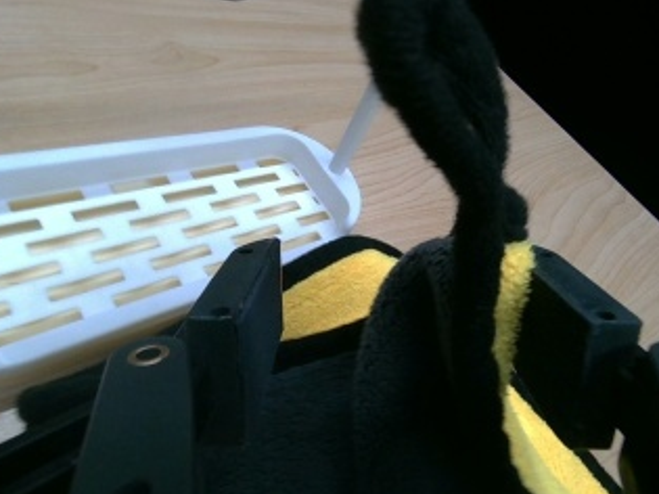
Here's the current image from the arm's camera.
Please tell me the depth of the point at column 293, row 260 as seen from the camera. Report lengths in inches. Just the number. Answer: 7.1
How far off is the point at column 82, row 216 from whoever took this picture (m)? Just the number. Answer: 0.159
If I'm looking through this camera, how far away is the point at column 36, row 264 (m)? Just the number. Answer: 0.144
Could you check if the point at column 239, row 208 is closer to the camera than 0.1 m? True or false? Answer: false
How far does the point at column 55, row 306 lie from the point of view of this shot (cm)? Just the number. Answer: 13.9
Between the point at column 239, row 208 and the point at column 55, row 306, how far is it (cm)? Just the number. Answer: 7.6
